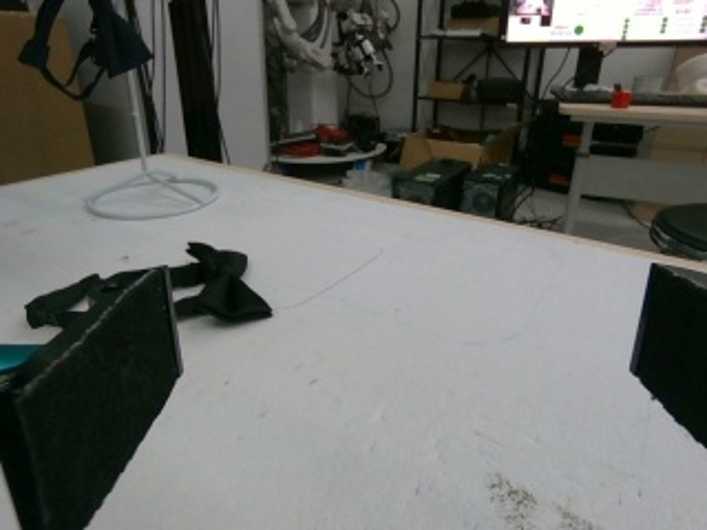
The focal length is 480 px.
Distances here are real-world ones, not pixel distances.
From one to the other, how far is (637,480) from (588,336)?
106mm

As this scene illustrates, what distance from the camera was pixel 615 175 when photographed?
1672mm

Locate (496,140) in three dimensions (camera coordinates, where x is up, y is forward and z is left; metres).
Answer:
(0.658, 2.522, -0.749)

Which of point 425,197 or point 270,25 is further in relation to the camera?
point 270,25

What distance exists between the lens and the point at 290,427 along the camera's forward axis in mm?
218

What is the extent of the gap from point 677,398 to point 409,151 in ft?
9.117

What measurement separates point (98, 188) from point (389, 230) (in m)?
0.354

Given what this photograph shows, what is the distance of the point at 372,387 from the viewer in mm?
244

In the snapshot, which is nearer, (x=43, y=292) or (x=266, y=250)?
(x=43, y=292)

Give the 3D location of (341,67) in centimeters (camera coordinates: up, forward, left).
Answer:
(121.0, 292.9, 7.4)

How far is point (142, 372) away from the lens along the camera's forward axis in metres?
0.076

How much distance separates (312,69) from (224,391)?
291.1 cm

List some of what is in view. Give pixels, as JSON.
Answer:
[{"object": "bow tie", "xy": [206, 279]}]

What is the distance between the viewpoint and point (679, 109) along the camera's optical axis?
125.3 centimetres

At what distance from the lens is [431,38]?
2931 millimetres

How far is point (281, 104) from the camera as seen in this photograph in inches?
120.12

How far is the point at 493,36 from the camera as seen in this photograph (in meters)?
2.786

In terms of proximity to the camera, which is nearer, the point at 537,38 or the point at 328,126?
the point at 537,38
